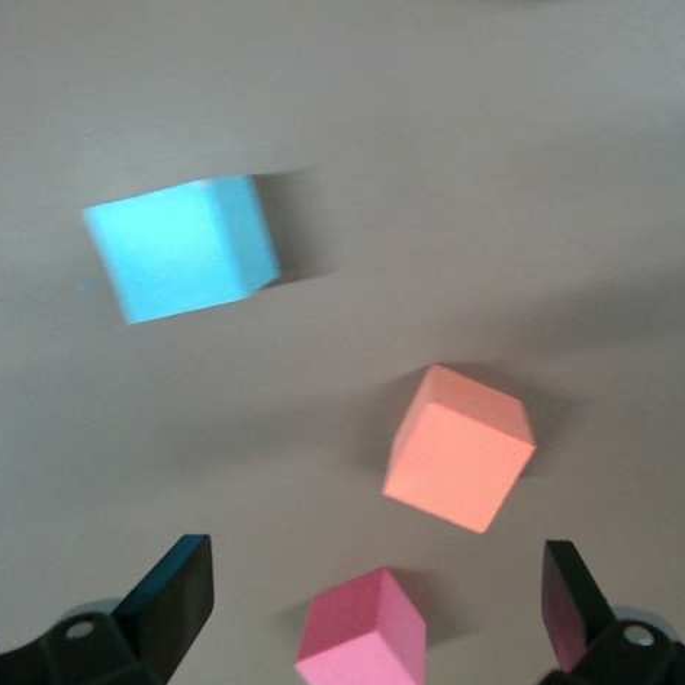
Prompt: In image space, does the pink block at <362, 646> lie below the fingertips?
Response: Yes

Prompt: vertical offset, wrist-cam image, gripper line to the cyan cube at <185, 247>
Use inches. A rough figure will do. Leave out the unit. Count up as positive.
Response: 4

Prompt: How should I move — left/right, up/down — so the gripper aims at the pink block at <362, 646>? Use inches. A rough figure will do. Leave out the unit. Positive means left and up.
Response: (1, -5)

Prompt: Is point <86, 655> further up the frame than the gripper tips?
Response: No

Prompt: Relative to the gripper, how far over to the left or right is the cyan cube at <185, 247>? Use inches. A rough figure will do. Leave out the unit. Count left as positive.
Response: 4

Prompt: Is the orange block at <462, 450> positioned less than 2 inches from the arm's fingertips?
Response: No

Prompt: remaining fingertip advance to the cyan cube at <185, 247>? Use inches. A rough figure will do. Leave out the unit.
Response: 4

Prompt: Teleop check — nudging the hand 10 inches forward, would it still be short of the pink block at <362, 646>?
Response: No

